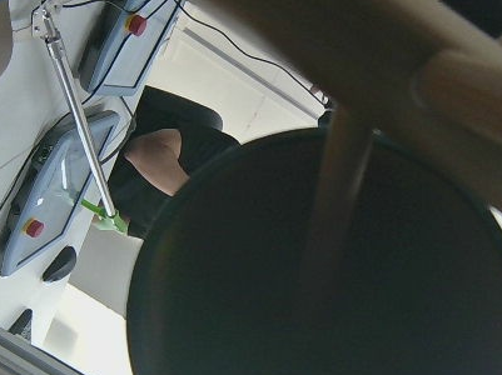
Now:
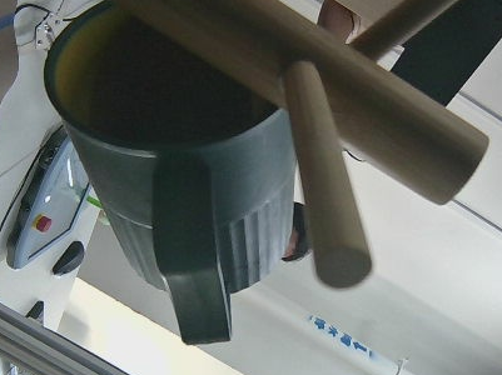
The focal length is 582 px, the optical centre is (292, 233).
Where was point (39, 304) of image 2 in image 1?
[27, 312]
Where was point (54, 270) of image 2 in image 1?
[44, 277]
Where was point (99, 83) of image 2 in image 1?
moved
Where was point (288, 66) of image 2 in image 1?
moved
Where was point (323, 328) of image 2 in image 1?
hidden
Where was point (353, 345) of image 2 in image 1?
hidden
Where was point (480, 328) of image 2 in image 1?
hidden
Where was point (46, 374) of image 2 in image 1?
out of view
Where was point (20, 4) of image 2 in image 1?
out of view
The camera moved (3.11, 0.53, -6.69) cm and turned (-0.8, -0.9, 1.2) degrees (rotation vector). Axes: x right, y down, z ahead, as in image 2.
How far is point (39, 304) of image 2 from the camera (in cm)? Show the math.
Match in image 1: (27, 312)
Lens distortion: small
Corrected for the turn = (27, 312) rotated by (0.8, 0.9, -1.2) degrees = (40, 309)
Disparity in y = 309 − 304 = 5 px, too small to triangulate
Estimated depth ≈ 148.1 cm
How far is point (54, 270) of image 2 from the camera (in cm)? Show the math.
Match in image 1: (44, 277)
Lens distortion: small
Corrected for the turn = (44, 277) rotated by (0.8, 0.9, -1.2) degrees = (56, 274)
Disparity in y = 274 − 270 = 4 px, too small to triangulate
Estimated depth ≈ 143.9 cm
